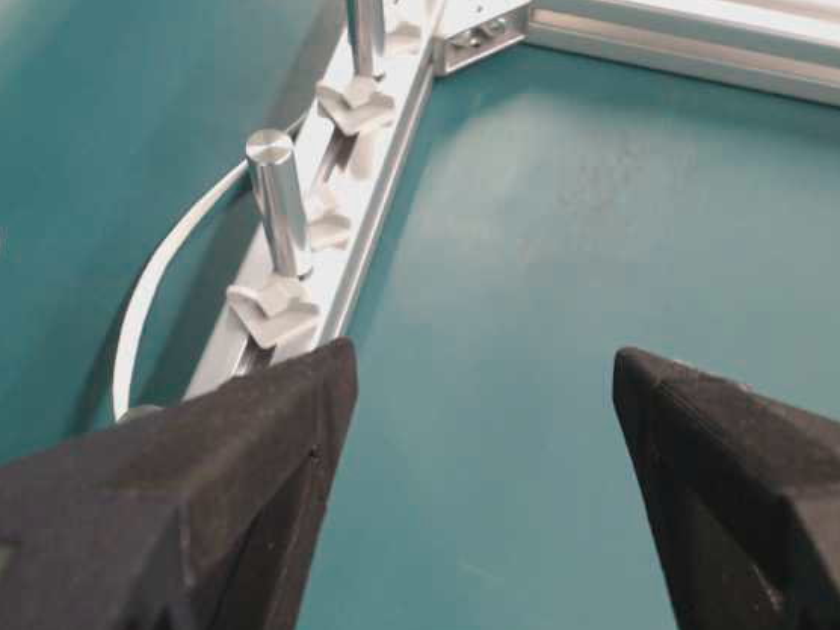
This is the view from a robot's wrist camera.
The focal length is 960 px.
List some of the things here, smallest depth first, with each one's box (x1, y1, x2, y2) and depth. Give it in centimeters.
1. metal cylindrical peg: [246, 130, 313, 278]; 23.7 cm
2. white plastic clip: [227, 273, 320, 349]; 27.0 cm
3. white plastic clip: [307, 184, 352, 252]; 28.8 cm
4. white cable: [112, 162, 248, 422]; 30.2 cm
5. white plastic clip: [316, 76, 396, 136]; 31.1 cm

